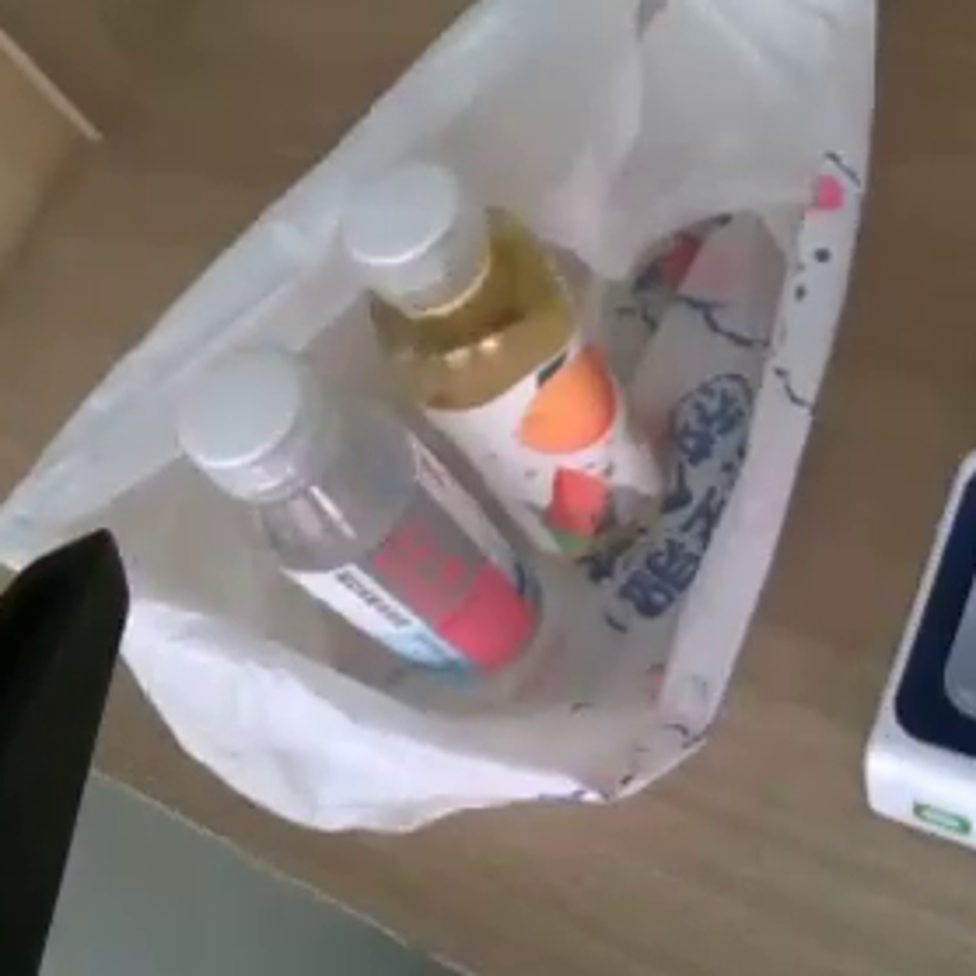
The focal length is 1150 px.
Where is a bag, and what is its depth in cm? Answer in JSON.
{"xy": [697, 183], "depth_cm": 45.9}
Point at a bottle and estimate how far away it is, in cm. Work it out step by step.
Pixel: (508, 379)
Edge pixels: (418, 403), (575, 318)
Apparent size = sqrt((575 - 418)^2 + (403 - 318)^2) = 179 px
Physical size: about 5.6 cm
Distance from the camera = focal length * physical size / apparent size = 1150 * 5.6 / 179 = 36.0 cm
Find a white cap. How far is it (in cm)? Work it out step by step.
Pixel: (418, 239)
Edge pixels: (379, 181), (458, 292)
Apparent size = sqrt((458 - 379)^2 + (292 - 181)^2) = 136 px
Physical size: about 3.8 cm
Distance from the camera = focal length * physical size / apparent size = 1150 * 3.8 / 136 = 32.1 cm
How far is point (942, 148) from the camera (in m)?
0.474
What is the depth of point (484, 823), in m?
0.442
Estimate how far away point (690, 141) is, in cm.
44.4
